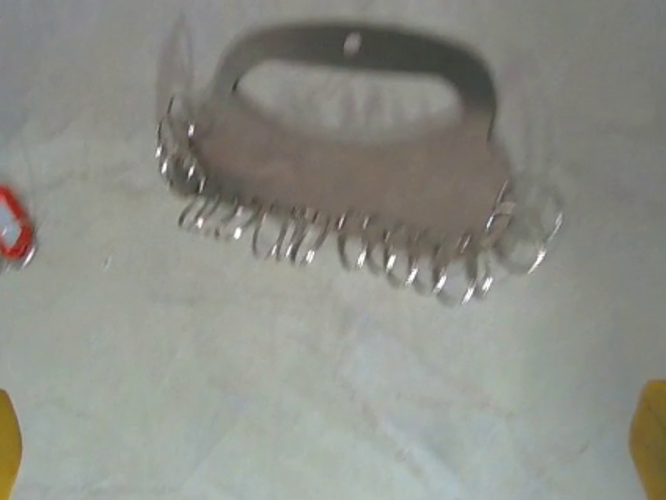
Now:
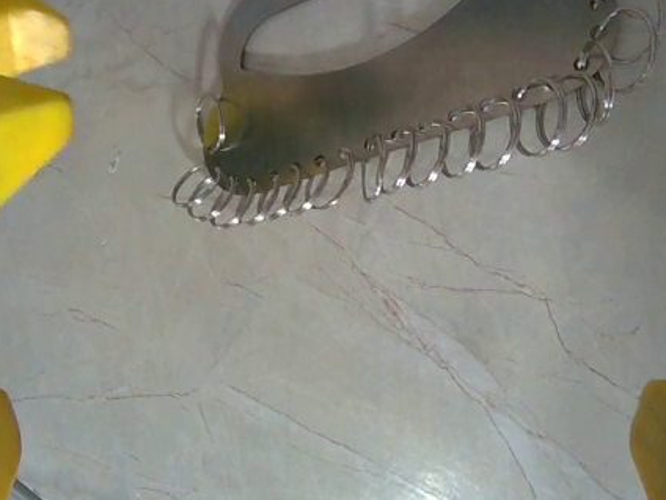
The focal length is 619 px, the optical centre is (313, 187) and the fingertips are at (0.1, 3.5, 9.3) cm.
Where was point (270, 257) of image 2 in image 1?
[257, 361]
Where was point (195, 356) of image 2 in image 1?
[180, 453]
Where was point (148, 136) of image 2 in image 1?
[142, 237]
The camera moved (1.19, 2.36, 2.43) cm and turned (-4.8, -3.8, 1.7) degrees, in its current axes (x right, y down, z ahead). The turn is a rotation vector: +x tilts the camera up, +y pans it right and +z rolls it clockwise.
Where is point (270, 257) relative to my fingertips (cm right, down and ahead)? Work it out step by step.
Same point in image 1: (257, 361)
Lens distortion: small
Corrected for the turn = (257, 361) rotated by (4.8, 3.8, -1.7) degrees = (303, 307)
Parallax in y = 307 - 257 = 50 px
Pixels from centre = 307 - 187 = 120 px
Depth = (focal length * move down - pixels from centre * move ahead) / parallax = (619 * 2.36 - 120 * 2.43) / 50 = (1460.84 - 291.6) / 50 = 1169.24 / 50 = 23.4 cm
Right of the camera = (x - centre x) * depth / focal length = (270 - 313) * 23.4 / 619 = -1.6 cm
Down from the camera = (y - centre y) * depth / focal length = (257 - 187) * 23.4 / 619 = 2.6 cm
Offset = (right, down, depth) - fingertips = (-1.6, 2.6, 23.4) - (0.1, 3.5, 9.3) = (-1.7, -0.9, 14.1) cm
Is that point where the fingertips would close? no
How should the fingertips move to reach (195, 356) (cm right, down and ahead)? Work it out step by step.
Same point in image 1: (180, 453)
Lens distortion: small
Corrected for the turn = (180, 453) rotated by (4.8, 3.8, -1.7) degrees = (233, 394)
Parallax in x = 233 - 195 = 38 px
Pixels from centre = 233 - 313 = -80 px
Depth = (focal length * move right - pixels from centre * move ahead) / parallax = (619 * 1.19 - (-80) * 2.43) / 38 = (736.61 - (-194.4)) / 38 = 931.01 / 38 = 24.5 cm
Right of the camera = (x - centre x) * depth / focal length = (195 - 313) * 24.5 / 619 = -4.7 cm
Down from the camera = (y - centre y) * depth / focal length = (356 - 187) * 24.5 / 619 = 6.7 cm
Offset = (right, down, depth) - fingertips = (-4.7, 6.7, 24.5) - (0.1, 3.5, 9.3) = (-4.8, 3.2, 15.2) cm
Is that point where the fingertips would close? no
